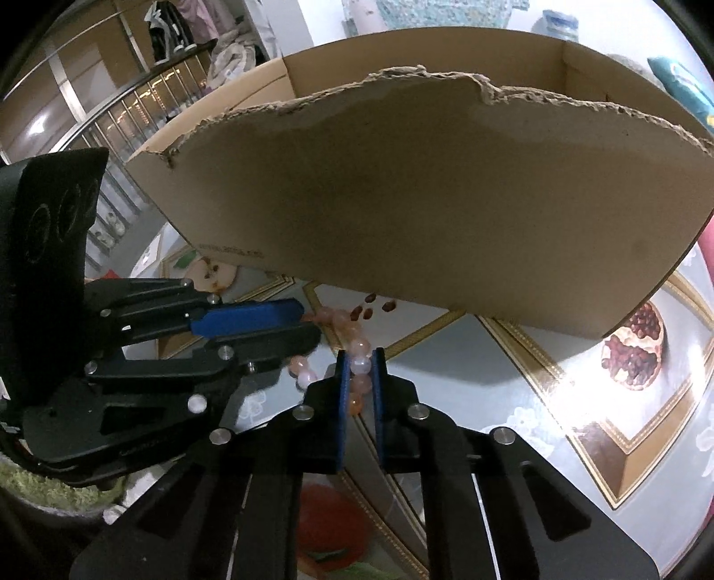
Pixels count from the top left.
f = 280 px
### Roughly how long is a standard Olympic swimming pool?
50 metres

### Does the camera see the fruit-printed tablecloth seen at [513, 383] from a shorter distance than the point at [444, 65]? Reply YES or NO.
YES.

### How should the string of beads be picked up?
Grip it gently so the strand doesn't snap or slip away.

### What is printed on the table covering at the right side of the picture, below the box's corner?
A cut pomegranate

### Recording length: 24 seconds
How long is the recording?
24 seconds

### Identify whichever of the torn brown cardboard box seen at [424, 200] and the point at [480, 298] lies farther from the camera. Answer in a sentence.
Given the torn brown cardboard box seen at [424, 200] and the point at [480, 298], the farther one from the lens is the point at [480, 298].

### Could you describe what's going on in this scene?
Black gripper jaws with blue tips reach toward a strand of pale pink and orange beads on a patterned table covering. An open cardboard box with a ragged edge stands just behind them. In the background there is a metal railing with clothes hanging near it.

